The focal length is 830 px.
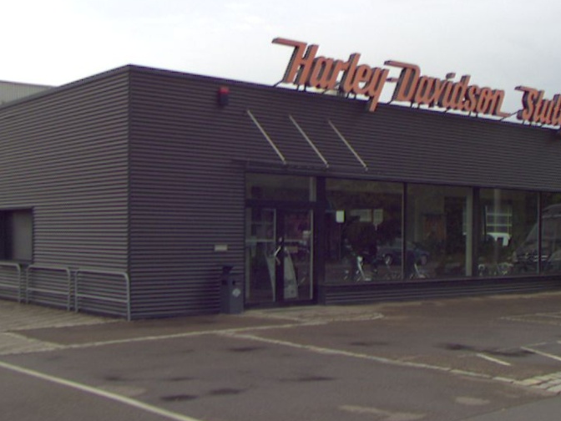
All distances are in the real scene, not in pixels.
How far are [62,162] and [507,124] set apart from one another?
11.6 meters

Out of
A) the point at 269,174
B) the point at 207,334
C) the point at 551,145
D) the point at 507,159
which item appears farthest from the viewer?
the point at 551,145

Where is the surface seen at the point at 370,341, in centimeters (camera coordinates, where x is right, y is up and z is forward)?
(125, -177, 1174)

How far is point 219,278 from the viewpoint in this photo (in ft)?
51.2

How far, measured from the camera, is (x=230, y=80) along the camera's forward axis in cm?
1588

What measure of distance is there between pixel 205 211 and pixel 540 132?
446 inches

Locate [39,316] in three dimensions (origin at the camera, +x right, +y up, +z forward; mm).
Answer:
(-4419, -1862, 14801)

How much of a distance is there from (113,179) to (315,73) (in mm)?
4792

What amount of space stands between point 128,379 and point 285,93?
31.0 feet

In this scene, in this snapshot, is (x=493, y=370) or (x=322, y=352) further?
(x=322, y=352)

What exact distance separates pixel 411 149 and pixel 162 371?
38.4 ft

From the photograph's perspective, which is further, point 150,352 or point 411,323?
point 411,323

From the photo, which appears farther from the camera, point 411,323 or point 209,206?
point 209,206

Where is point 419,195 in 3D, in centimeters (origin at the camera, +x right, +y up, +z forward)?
(387, 39, 2377)

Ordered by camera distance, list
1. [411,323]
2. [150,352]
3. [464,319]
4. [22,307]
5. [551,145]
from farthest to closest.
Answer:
[551,145] → [22,307] → [464,319] → [411,323] → [150,352]

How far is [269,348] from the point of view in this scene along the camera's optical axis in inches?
421

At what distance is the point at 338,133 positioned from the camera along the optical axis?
58.4ft

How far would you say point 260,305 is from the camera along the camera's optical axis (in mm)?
16627

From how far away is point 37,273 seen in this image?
17275 mm

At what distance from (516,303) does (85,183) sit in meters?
9.65

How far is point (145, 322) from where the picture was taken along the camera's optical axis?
13.9 meters

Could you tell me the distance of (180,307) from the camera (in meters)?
15.0

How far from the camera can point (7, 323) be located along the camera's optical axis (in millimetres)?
13699
